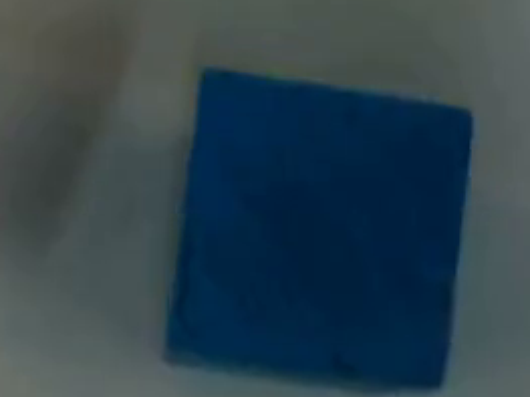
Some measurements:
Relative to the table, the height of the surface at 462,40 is 0 mm.
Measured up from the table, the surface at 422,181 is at 50 mm.
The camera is 260 mm above the table.
